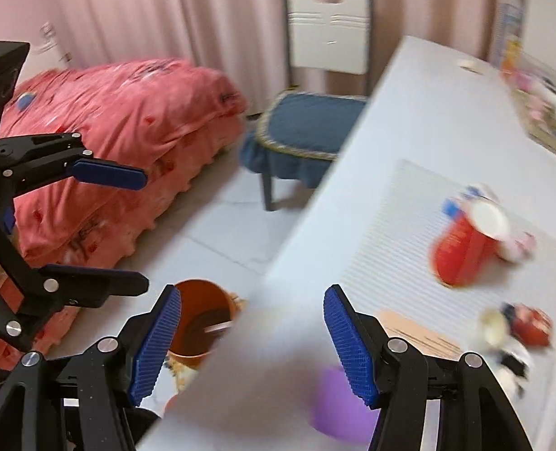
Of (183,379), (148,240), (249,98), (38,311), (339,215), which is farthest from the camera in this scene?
(249,98)

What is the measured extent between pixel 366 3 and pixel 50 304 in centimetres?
117.0

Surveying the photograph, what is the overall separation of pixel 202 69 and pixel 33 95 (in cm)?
151.9

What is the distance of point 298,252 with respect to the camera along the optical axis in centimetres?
29.8

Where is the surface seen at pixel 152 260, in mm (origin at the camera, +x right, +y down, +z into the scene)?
(-537, 154, 1118)

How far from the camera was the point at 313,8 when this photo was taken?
83.4 centimetres

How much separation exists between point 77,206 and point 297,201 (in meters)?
0.919

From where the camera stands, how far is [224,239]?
1.173 metres

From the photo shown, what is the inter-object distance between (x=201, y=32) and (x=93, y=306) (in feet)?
5.386

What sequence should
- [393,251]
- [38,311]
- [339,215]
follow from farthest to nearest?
[339,215] > [393,251] > [38,311]

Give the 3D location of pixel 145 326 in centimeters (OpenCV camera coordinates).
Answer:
(-4.1, 3.2, 7.6)

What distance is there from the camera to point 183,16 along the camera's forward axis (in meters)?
1.144

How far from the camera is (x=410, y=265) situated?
0.278 m

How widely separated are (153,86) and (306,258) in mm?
1083

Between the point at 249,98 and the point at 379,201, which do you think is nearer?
the point at 379,201

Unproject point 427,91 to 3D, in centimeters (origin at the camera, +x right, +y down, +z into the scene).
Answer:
(34.9, -29.9, 51.6)

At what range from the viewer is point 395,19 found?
0.870 meters

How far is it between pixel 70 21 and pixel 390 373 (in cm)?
302.1

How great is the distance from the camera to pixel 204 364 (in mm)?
230

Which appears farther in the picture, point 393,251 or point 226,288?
point 226,288

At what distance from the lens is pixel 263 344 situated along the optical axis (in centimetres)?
24.1

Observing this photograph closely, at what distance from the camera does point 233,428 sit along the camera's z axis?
7.58 inches
